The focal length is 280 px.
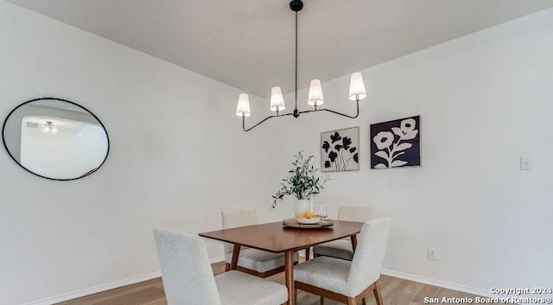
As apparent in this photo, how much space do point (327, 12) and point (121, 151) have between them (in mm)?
2392

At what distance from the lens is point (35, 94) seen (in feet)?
7.75

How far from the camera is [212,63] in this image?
10.7 ft

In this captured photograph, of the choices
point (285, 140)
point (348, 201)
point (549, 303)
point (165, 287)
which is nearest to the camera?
point (165, 287)

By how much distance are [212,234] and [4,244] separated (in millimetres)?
1669

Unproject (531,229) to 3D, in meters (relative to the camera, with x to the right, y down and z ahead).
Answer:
(2.12, 0.64, 2.29)

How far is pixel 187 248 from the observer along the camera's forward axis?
1.34m

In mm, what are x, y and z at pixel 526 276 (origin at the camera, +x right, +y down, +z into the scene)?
(2079, 1034, 2289)

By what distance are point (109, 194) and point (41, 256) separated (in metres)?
0.69

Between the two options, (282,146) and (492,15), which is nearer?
(492,15)

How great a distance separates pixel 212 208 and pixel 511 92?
3.38 metres

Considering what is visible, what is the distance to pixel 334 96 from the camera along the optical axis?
370cm

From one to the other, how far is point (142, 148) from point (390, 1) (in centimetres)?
276

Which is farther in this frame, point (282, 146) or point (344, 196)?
point (282, 146)

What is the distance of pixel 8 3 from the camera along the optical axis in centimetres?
225

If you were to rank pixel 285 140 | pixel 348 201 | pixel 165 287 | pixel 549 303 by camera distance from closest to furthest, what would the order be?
pixel 165 287 → pixel 549 303 → pixel 348 201 → pixel 285 140

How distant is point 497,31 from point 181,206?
145 inches

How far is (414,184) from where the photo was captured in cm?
296

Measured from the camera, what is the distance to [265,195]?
4332 mm

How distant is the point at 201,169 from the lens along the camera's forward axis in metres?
3.53

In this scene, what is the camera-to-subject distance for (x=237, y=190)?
395 centimetres

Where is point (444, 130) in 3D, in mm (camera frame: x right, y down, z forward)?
(1694, -218, 2777)

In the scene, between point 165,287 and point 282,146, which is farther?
point 282,146
